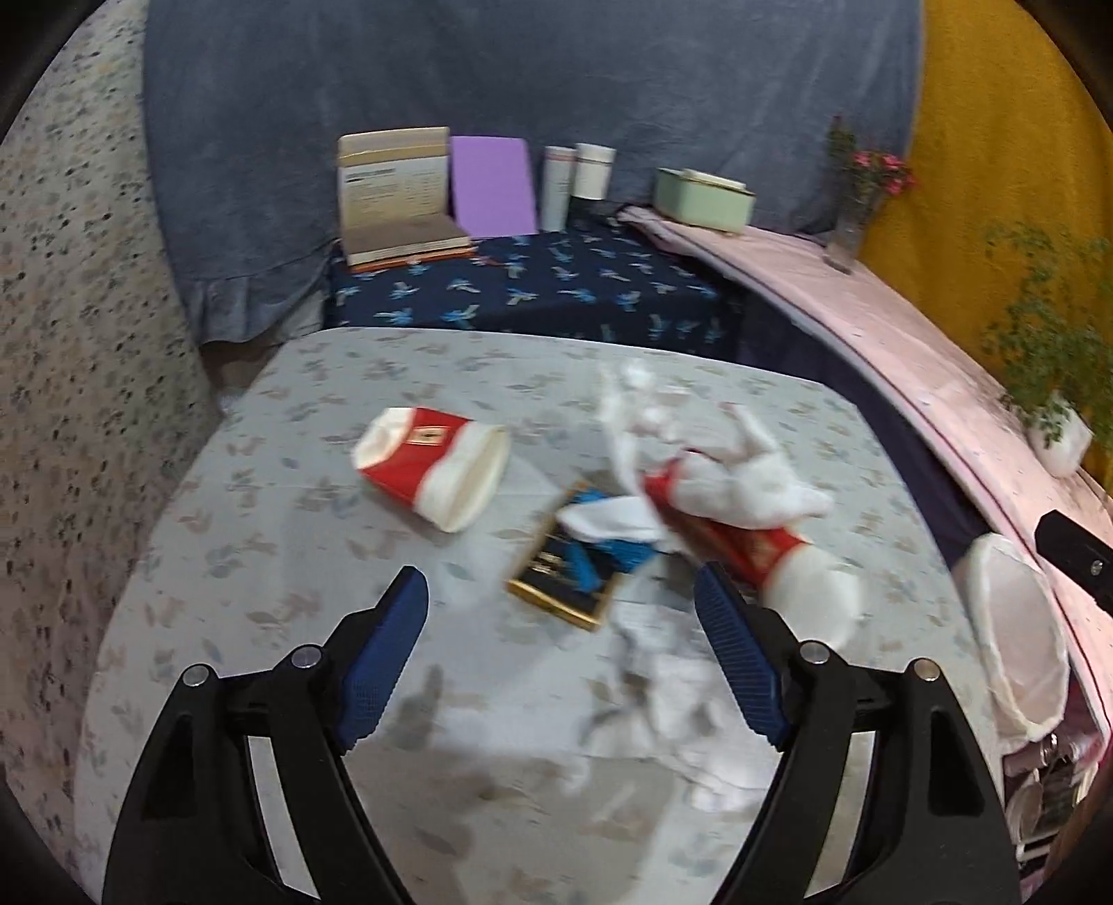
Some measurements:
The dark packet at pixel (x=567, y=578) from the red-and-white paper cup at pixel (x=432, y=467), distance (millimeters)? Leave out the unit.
100

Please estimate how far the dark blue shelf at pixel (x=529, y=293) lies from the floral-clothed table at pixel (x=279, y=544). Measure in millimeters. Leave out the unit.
472

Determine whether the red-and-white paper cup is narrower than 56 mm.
no

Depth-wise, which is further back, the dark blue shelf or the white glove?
dark blue shelf

